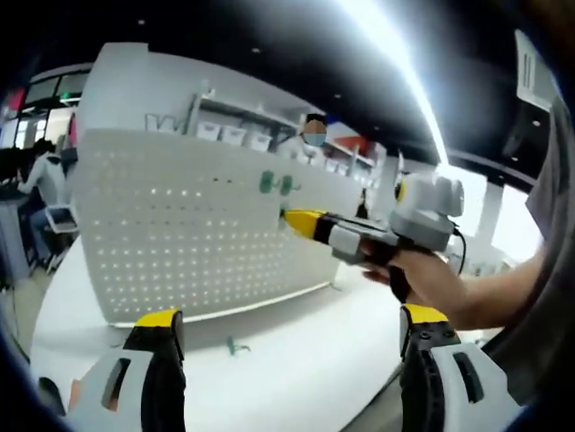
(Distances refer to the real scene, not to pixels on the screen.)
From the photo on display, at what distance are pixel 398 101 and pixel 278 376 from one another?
11.782ft

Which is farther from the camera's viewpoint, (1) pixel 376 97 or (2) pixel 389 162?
(2) pixel 389 162

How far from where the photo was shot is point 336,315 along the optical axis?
1.590 ft

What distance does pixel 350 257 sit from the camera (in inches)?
7.31

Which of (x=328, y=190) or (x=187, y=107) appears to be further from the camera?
(x=187, y=107)

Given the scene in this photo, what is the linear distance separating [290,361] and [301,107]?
12.241 ft

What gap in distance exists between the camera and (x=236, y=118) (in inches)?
100.63

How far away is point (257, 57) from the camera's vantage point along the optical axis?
200.7 centimetres

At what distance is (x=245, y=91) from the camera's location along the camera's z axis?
2519 millimetres

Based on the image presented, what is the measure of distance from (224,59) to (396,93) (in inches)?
103.83

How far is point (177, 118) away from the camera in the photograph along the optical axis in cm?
209.5

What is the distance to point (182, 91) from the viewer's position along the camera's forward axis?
1.97 metres

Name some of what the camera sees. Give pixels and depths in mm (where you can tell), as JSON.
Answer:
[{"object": "loose green hook", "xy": [231, 346], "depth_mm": 310}, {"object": "white table", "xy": [305, 380], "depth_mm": 264}, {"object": "desk", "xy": [12, 227]}, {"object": "person", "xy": [314, 132]}, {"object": "white perforated mounting plate", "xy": [177, 234], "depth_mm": 291}]

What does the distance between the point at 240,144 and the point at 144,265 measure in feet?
7.18

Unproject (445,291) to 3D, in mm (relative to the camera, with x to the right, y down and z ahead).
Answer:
(145, 68, 123)

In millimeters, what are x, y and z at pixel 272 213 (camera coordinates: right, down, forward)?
(-32, -5, 407)

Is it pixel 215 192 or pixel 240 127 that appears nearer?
pixel 215 192

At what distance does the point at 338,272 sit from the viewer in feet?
2.49
